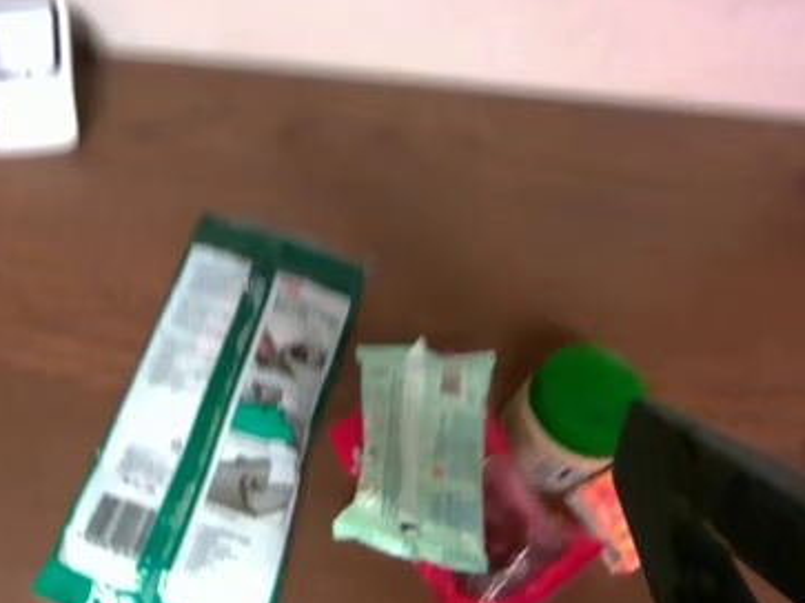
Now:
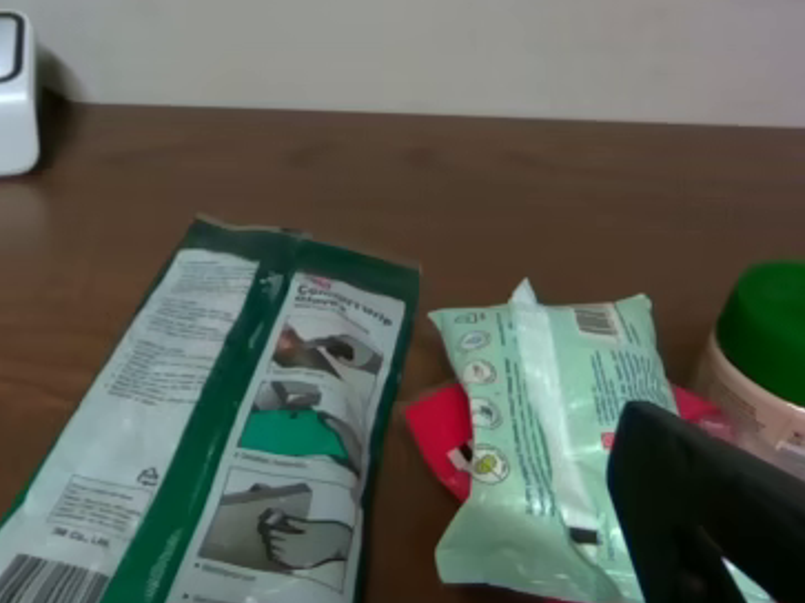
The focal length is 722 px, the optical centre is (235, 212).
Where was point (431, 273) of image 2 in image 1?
[377, 262]
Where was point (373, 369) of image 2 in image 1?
[319, 365]
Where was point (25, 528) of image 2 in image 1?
[105, 476]
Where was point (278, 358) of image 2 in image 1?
[258, 357]
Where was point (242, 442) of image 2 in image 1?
[233, 424]
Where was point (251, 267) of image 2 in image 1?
[244, 271]
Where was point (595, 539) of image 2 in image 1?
[414, 528]
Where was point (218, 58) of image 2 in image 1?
[225, 29]
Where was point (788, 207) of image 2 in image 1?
[660, 209]
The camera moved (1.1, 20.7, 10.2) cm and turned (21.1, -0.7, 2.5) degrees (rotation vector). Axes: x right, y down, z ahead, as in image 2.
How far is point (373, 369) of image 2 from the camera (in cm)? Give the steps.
Same point in image 1: (319, 365)
Lens distortion: small
Corrected for the turn = (319, 365) rotated by (-21.1, 0.7, -2.5) degrees = (357, 677)
Shift in y = 677 − 369 = 308 px
Pixels from centre = 677 − 212 = 465 px
Depth = (focal length × move down − pixels from centre × move ahead) / shift = (722 × 20.7 − 465 × 10.2) / 308 = (14945.4 − 4743) / 308 = 10202.4 / 308 = 33.1 cm
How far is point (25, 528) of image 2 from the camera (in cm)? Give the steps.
Same point in image 1: (105, 476)
Lens distortion: small
Corrected for the turn = (105, 476) rotated by (-21.1, 0.7, -2.5) degrees = (104, 850)
Shift in y = 850 − 528 = 322 px
Pixels from centre = 850 − 212 = 638 px
Depth = (focal length × move down − pixels from centre × move ahead) / shift = (722 × 20.7 − 638 × 10.2) / 322 = (14945.4 − 6507.6) / 322 = 8437.8 / 322 = 26.2 cm
